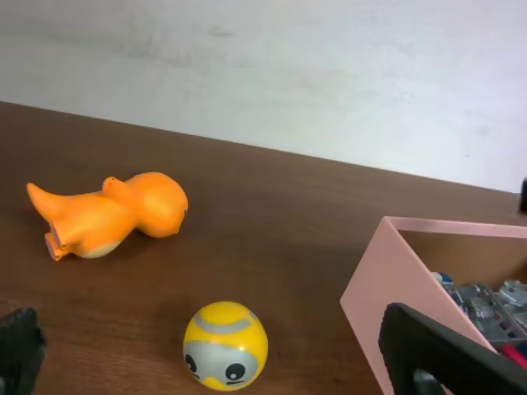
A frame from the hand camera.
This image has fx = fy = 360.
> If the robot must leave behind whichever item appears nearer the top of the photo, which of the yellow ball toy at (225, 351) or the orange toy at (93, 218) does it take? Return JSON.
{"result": "the yellow ball toy"}
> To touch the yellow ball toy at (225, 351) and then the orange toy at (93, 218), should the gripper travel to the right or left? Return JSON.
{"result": "left"}
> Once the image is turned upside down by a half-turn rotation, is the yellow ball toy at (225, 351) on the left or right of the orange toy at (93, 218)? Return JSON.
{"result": "left"}
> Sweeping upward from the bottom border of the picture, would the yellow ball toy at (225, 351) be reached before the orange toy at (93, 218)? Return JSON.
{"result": "yes"}
